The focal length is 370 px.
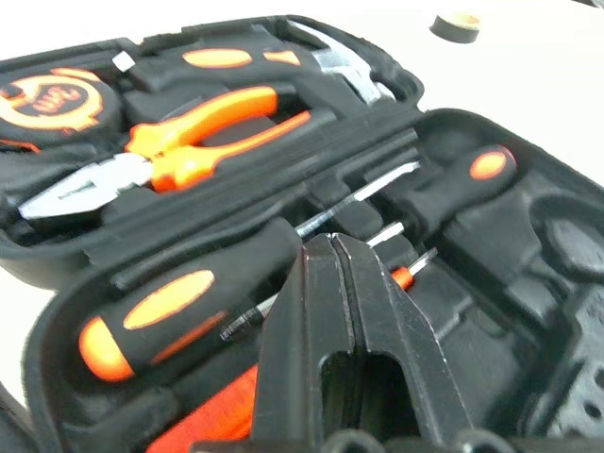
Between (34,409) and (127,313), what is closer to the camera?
(34,409)

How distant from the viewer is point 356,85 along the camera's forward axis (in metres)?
0.230

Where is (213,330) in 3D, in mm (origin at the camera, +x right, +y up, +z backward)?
(-29, -34, -122)

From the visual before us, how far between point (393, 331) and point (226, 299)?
2.91 inches

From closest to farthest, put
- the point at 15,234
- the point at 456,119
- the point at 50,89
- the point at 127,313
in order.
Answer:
the point at 127,313 < the point at 15,234 < the point at 50,89 < the point at 456,119

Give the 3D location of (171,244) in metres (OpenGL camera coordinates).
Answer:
(-0.046, -0.006, -0.131)

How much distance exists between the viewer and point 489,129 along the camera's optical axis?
211mm

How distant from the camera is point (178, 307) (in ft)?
0.382

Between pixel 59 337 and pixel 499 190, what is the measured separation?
0.634 feet

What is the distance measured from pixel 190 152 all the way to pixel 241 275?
0.065 m

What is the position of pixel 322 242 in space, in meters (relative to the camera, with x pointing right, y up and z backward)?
(0.005, -0.003, -0.084)

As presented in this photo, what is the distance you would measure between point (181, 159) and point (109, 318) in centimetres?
7.2

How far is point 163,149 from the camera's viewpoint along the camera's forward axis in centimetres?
16.2

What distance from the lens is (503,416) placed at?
12.3cm

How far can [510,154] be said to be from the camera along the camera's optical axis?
198 millimetres

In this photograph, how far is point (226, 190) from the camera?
5.82 inches

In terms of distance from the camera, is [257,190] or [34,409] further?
[257,190]

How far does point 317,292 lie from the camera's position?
0.219ft

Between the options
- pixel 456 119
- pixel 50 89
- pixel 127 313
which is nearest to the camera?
pixel 127 313

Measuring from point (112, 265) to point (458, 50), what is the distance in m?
0.349

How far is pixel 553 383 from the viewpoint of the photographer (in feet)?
0.395

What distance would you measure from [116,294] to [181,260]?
0.023 metres

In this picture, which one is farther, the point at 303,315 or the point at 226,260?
the point at 226,260
